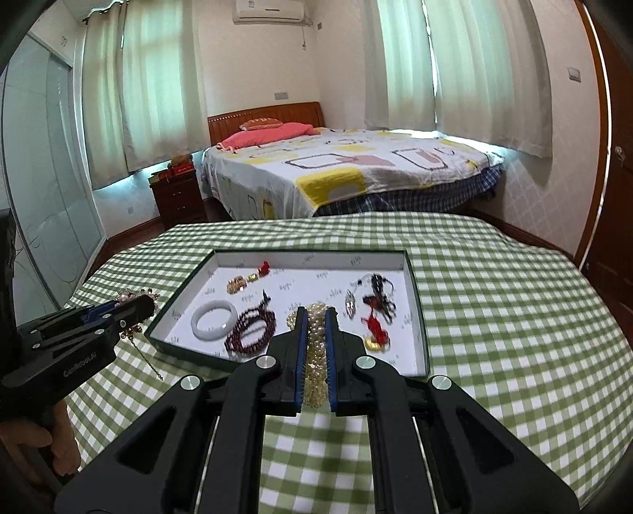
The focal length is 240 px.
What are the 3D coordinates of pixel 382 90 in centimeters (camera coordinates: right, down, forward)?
(56.7, -141.2, 168.9)

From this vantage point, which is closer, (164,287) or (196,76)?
(164,287)

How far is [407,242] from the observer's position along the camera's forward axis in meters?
0.423

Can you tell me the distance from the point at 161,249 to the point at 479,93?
1.824m

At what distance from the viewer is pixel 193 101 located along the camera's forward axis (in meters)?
1.832

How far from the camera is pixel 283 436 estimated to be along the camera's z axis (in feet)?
0.575

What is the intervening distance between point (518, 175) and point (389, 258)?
1.518 m

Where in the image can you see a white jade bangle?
(215, 319)

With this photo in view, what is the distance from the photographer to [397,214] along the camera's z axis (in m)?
0.565

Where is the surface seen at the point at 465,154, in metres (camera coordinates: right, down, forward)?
(0.850, -0.571, 1.115)

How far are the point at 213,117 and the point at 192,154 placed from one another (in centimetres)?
44.1

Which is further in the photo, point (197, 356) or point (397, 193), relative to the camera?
point (397, 193)

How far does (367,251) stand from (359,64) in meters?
2.437

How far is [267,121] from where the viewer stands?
2.106m

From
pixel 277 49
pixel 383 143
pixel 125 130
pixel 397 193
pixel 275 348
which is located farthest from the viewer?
pixel 277 49

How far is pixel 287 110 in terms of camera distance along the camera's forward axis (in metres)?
2.464

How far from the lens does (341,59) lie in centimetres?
199.6

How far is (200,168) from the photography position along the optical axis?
86.20 inches

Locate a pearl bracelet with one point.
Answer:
(317,356)
